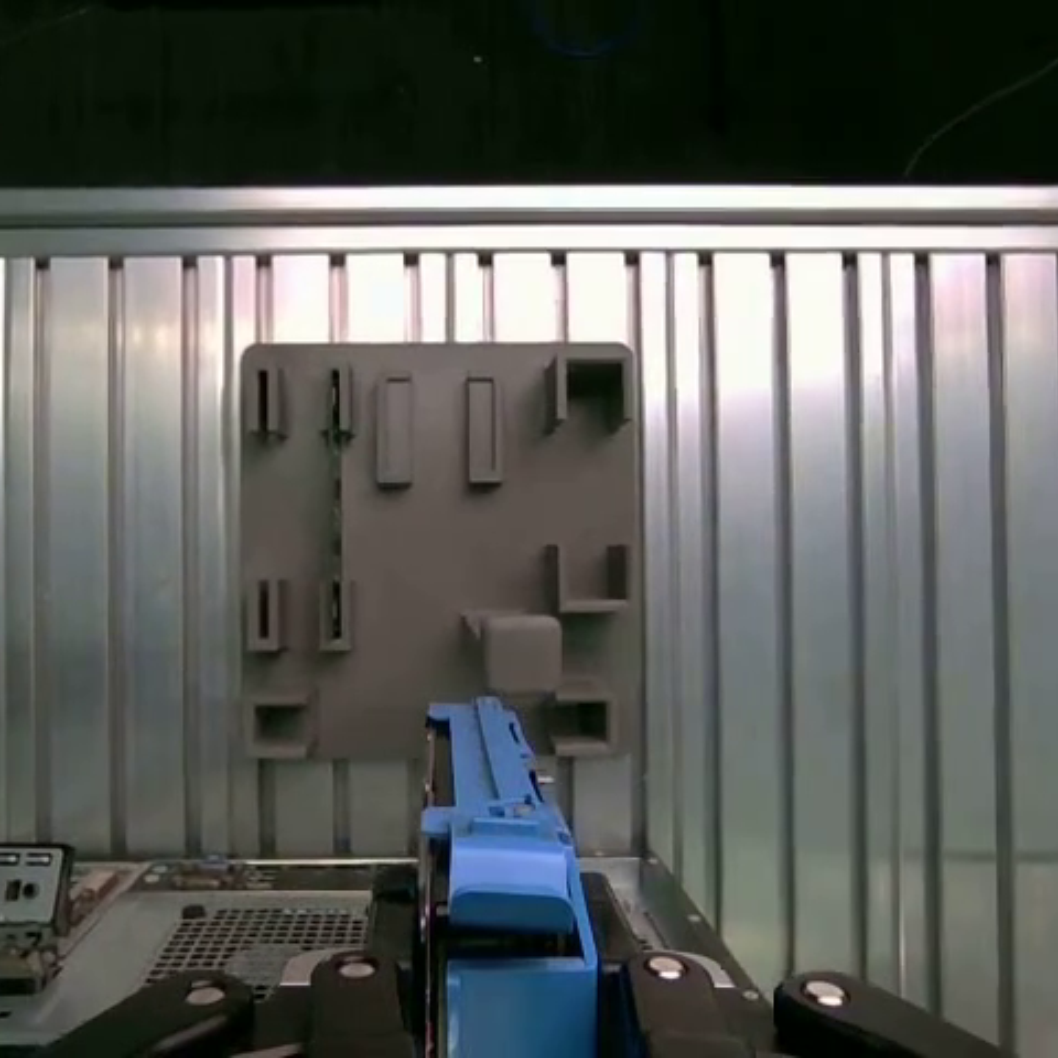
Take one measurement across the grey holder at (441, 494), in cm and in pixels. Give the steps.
True size ~ 20.2 cm
Edges: (243, 552), (640, 549)
Size in the image = sqrt((640 - 243)**2 + (552 - 549)**2) = 397 px
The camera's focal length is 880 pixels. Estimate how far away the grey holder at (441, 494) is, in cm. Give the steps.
Distance from the camera = focal length * true size / size in the image = 880 * 20.2 / 397 = 44.8 cm
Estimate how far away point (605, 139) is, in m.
1.27
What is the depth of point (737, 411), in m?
0.47
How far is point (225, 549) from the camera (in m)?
0.46
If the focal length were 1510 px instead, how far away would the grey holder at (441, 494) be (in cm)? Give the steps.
Distance from the camera = focal length * true size / size in the image = 1510 * 20.2 / 397 = 76.8 cm
